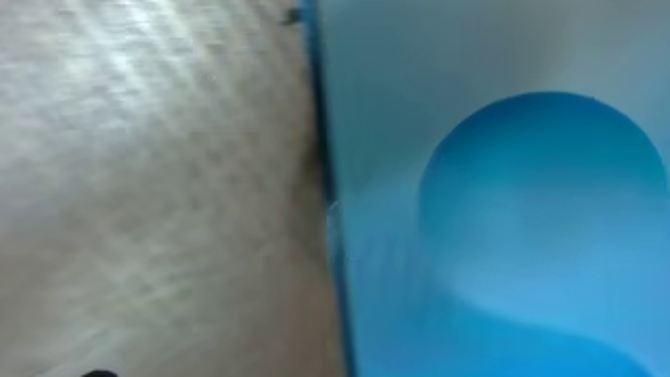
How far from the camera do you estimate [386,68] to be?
0.109 m

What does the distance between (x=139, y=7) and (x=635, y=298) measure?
0.100 metres

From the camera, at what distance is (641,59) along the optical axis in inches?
3.98

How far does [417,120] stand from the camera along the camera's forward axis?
0.368 ft

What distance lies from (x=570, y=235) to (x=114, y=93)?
0.271ft

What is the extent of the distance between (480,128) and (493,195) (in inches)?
0.49

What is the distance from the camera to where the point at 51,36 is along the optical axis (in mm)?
122

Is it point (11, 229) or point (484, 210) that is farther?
point (11, 229)

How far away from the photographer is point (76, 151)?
13.1 centimetres

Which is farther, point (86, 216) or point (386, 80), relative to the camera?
point (86, 216)

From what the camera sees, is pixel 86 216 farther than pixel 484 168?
Yes

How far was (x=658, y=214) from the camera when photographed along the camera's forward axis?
0.368 feet

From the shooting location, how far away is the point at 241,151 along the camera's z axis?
126mm

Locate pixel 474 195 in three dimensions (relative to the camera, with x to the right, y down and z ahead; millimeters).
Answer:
(24, 1, 116)

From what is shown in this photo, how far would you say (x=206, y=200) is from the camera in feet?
0.431

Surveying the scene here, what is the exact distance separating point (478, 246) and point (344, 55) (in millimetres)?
41

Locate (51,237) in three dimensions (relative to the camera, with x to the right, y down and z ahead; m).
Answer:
(-0.052, 0.009, 0.140)

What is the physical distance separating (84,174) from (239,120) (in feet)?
0.101

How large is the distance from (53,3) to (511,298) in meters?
0.092

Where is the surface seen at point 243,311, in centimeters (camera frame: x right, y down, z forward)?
(-1.7, 2.4, 14.1)

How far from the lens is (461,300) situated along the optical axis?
0.125 meters
